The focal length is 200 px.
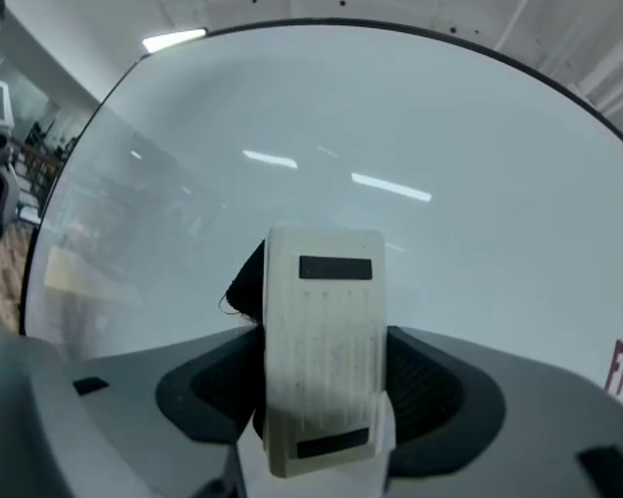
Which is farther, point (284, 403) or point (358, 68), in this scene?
point (358, 68)

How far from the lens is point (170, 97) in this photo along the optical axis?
8.36 inches

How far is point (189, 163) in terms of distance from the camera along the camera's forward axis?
182 millimetres

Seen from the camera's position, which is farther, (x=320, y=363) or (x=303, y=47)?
(x=303, y=47)

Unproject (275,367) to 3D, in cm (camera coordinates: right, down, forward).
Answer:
(-1.5, 4.7, 7.5)

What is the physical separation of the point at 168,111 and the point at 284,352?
0.317 meters

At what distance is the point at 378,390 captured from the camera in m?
0.076

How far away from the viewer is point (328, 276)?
84mm

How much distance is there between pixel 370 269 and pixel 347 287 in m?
0.013

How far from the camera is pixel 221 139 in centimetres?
17.9

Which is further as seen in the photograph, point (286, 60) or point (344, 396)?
point (286, 60)

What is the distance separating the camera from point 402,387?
0.222ft

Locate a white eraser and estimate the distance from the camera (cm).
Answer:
(322, 344), 7.7 cm

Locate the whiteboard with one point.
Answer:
[428,204]

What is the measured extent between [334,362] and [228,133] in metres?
0.214

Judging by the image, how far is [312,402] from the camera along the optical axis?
0.243ft

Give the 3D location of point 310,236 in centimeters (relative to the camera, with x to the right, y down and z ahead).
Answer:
(-0.1, -0.5, 8.7)

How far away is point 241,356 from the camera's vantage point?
73 mm
